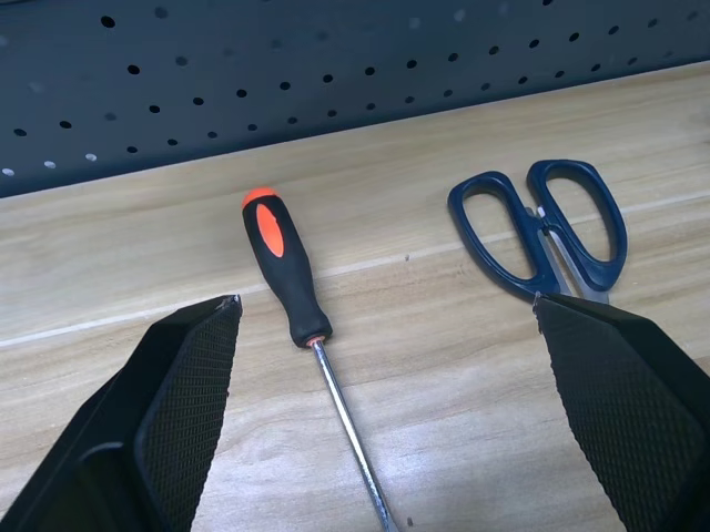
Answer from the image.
Operator: Is it more than 46 cm from the camera to the screwdriver at 292,278? Reply YES or NO.
Robot: NO
Operator: distance from the screwdriver at 292,278 to the spot at 379,21 (cm)?
Robot: about 14.8 cm
Operator: The spot at 453,146 vs the spot at 379,21, which is nearer the lens?
Robot: the spot at 379,21
Operator: how far past the spot at 341,367 is the spot at 58,246, depth-wise
[cm]
Robot: about 4.6 cm
